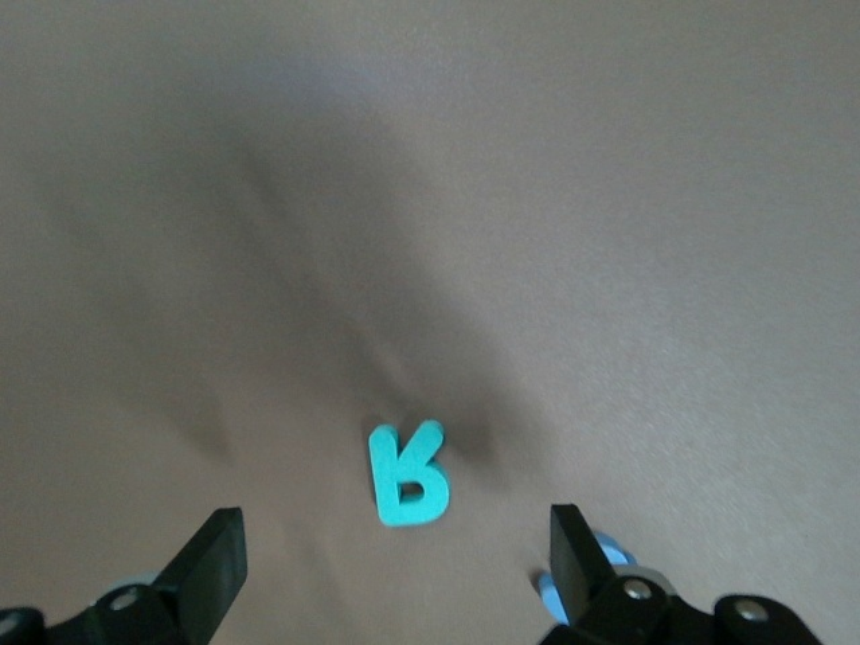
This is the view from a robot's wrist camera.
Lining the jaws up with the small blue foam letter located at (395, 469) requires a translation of 0.2 centimetres left and 0.9 centimetres up.
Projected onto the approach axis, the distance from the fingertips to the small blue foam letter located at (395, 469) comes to 1.5 centimetres.
